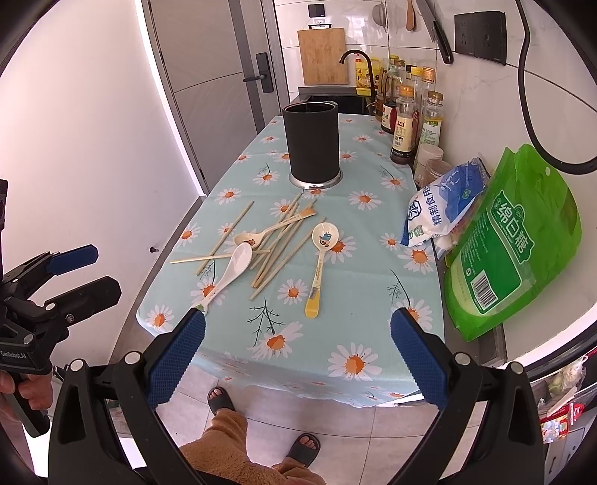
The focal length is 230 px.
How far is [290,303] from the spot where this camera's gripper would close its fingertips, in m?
0.18

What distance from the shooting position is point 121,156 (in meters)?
1.09

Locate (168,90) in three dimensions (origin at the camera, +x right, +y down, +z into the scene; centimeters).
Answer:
(-94.8, -117.2, 121.0)

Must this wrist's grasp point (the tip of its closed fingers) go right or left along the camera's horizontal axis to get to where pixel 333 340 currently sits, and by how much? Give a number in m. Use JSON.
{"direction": "right", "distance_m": 0.045}

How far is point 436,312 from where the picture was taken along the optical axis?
26.3cm

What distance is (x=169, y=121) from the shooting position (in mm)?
1408

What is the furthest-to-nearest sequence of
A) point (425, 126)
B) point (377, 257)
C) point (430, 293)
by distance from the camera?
point (425, 126) → point (377, 257) → point (430, 293)

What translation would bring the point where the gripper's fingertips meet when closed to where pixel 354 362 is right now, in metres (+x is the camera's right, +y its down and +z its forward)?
(0.068, 0.100, 0.113)

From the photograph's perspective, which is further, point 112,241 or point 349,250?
point 112,241

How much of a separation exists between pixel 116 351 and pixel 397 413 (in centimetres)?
175.0

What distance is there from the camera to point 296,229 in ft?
1.30

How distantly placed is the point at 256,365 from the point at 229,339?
0.165ft

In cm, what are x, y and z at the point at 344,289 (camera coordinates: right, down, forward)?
(6.8, 5.8, 31.1)

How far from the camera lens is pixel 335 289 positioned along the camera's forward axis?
12.31 inches

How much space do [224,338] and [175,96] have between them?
1.78 meters

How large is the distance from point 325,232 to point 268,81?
1271 mm

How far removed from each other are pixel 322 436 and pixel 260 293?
3.147 feet

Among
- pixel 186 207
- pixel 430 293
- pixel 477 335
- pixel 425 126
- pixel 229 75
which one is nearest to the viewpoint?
pixel 477 335

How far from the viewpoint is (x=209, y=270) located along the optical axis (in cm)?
36.1

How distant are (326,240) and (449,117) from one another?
385mm

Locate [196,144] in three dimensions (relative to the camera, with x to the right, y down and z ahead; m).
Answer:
(-0.799, -0.828, 1.591)

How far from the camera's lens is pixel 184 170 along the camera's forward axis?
68.42 inches

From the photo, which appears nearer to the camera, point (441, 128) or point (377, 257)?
point (377, 257)

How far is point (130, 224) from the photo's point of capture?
1281 mm

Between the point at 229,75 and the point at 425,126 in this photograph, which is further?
the point at 229,75

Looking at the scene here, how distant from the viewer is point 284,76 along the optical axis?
109.6 centimetres

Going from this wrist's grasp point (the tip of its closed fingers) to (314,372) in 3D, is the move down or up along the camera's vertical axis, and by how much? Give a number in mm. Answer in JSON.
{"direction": "down", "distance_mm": 111}
